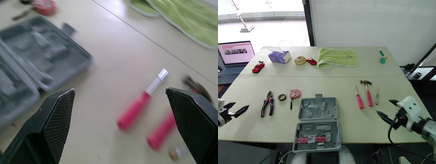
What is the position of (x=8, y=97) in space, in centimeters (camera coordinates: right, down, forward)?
(-17.3, 2.4, 22.4)

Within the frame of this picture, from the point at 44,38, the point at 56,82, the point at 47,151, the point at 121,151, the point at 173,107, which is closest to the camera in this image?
the point at 47,151

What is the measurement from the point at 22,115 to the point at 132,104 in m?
0.184

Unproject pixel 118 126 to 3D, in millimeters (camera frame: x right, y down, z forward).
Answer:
(14, 73, 222)

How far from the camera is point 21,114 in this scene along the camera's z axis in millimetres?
211

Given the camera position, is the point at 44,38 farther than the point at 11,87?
Yes

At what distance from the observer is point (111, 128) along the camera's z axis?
0.741ft

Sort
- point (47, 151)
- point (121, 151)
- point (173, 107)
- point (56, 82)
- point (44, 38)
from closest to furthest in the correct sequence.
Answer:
point (47, 151), point (173, 107), point (121, 151), point (56, 82), point (44, 38)

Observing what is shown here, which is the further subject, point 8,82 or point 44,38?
point 44,38

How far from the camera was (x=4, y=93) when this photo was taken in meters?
0.225

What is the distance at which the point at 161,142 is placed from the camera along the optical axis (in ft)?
0.721

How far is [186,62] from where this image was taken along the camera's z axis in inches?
13.39

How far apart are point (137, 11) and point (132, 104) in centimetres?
33.8

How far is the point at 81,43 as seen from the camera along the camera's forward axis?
0.320 metres

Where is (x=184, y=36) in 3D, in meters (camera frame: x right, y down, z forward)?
(0.223, -0.138, 0.398)

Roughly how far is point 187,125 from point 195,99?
0.051 ft

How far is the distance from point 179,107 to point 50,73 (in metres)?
0.245

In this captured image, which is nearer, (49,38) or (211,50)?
(49,38)

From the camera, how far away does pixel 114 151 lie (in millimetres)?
208

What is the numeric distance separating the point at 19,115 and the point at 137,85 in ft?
0.713

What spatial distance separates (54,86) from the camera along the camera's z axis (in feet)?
0.785

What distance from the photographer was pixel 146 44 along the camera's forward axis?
1.170 ft

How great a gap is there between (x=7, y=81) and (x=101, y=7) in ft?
1.124
